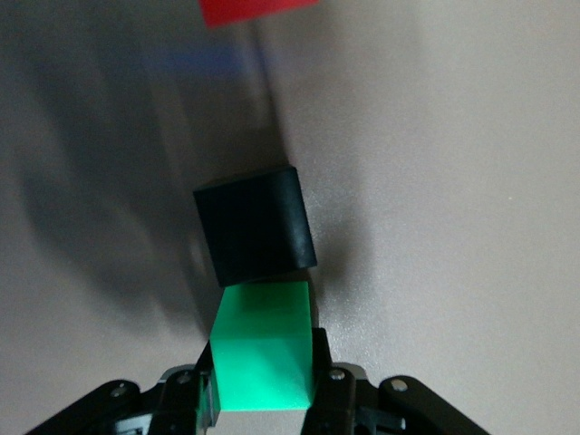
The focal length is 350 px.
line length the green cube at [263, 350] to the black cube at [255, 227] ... 44 mm
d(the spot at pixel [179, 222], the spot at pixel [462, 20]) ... 142 mm
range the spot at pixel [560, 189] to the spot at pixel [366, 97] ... 98 mm
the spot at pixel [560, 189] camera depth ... 156 mm
